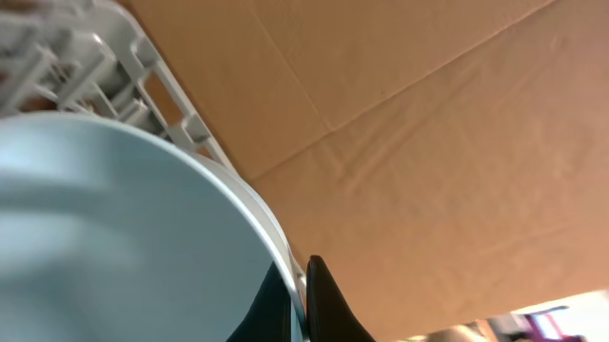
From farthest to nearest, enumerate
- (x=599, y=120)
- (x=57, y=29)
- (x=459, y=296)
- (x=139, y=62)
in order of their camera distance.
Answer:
(x=459, y=296) → (x=599, y=120) → (x=139, y=62) → (x=57, y=29)

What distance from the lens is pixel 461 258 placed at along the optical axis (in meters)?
0.48

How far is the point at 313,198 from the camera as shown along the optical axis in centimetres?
51.7

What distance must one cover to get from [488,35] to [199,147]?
14.43 inches

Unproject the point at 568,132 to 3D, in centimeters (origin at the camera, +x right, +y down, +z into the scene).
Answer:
(33.5, -4.6, 38.4)

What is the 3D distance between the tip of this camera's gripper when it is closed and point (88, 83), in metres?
0.31

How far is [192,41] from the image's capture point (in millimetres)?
480

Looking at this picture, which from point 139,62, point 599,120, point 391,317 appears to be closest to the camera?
point 139,62

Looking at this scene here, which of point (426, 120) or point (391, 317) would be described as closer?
point (426, 120)

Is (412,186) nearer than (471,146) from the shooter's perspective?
No

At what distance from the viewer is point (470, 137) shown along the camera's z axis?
417 mm

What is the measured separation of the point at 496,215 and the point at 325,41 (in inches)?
13.72

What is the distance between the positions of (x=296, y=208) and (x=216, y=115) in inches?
8.14

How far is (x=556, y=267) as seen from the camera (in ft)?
1.47

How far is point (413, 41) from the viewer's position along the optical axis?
39.5 centimetres

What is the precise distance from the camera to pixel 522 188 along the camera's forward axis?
1.384 ft

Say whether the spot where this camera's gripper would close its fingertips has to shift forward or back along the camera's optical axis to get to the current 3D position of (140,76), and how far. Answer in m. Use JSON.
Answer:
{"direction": "forward", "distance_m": 0.231}

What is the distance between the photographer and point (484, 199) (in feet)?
1.45

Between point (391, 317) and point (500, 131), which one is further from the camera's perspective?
point (391, 317)

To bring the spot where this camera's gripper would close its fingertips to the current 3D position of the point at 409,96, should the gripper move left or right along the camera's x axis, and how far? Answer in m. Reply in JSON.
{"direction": "right", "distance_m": 0.147}

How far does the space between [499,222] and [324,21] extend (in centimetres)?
38.0

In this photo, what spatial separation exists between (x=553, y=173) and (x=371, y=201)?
24.3 cm

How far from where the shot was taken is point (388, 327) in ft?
1.87

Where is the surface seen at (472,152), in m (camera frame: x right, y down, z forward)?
(0.236, -0.023, 0.424)

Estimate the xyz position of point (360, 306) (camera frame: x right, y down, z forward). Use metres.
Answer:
(0.108, 0.254, 0.570)

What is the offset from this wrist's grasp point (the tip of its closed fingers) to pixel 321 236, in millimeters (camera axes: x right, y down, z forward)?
(34, 82, 445)

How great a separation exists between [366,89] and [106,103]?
0.32 meters
